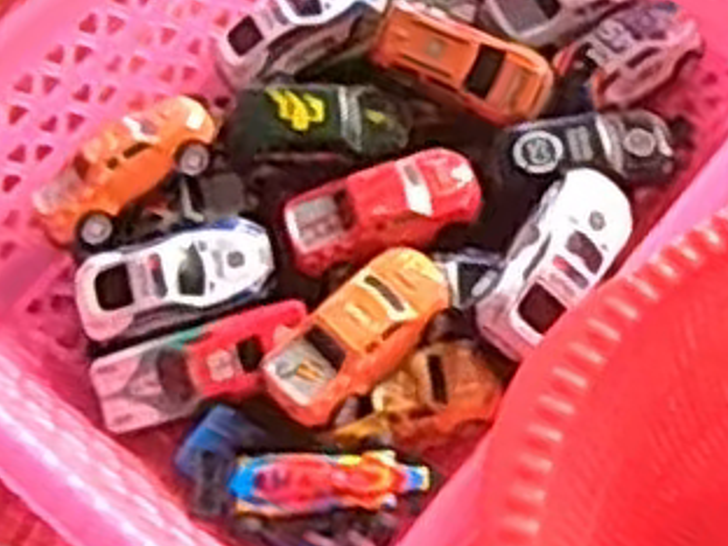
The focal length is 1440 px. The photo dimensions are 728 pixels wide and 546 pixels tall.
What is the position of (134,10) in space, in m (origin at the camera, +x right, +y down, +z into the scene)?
(-0.077, -0.088, 0.483)

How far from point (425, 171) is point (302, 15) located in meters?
0.081

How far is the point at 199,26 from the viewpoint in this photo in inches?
19.98

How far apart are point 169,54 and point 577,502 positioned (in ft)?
0.715

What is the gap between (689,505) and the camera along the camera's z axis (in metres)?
0.433

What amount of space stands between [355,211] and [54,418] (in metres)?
0.110

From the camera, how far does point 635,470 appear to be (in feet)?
1.375

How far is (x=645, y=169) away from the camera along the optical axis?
0.471 metres

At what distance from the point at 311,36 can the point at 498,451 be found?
0.616 ft

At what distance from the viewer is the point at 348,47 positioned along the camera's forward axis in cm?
50.4

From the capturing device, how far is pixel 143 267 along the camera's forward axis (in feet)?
1.517

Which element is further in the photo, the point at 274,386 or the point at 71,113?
the point at 71,113

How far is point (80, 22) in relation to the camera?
1.546 ft

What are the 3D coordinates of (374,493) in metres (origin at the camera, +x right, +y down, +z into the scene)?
(0.003, 0.065, 0.435)

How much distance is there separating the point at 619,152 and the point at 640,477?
109mm

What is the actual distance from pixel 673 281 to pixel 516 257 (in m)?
0.065

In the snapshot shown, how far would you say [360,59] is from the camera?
19.93 inches

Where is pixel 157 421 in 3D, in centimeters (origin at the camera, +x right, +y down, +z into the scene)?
(-6.5, 4.6, 46.7)

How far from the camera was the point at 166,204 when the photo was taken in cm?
48.4
